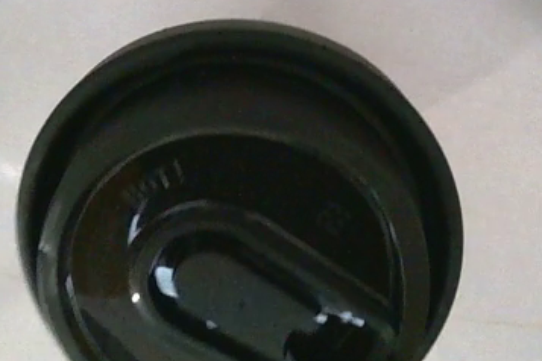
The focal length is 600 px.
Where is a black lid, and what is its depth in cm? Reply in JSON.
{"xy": [240, 226], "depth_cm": 10.2}
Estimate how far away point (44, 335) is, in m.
0.256
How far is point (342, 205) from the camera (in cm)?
10.2
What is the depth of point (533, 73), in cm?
20.8
